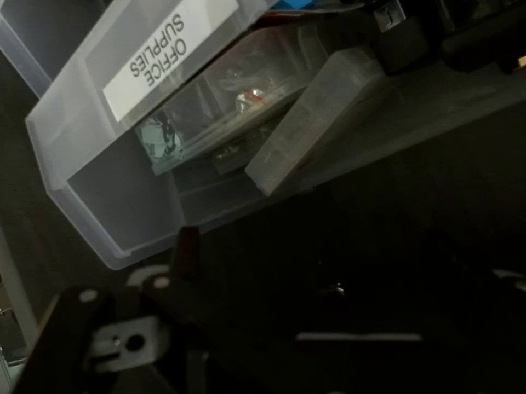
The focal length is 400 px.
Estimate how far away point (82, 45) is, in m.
0.200
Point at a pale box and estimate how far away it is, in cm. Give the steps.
Pixel: (313, 117)
Endpoints: (251, 178), (377, 59)
Apparent size = √((377 − 251)² + (178 − 59)²) = 173 px
Physical size ≈ 10.0 cm
Distance = focal length × physical size ÷ apparent size = 400 × 10.0 ÷ 173 = 23.1 cm
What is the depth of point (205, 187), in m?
0.333
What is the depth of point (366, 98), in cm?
24.0
